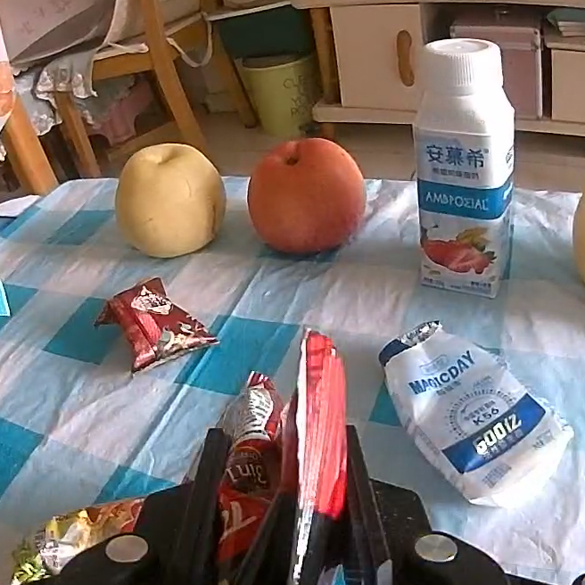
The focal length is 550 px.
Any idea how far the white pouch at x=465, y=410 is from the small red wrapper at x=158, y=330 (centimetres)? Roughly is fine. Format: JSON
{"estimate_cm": 17}
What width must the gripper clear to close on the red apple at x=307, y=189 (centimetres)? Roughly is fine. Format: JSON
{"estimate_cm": 7}
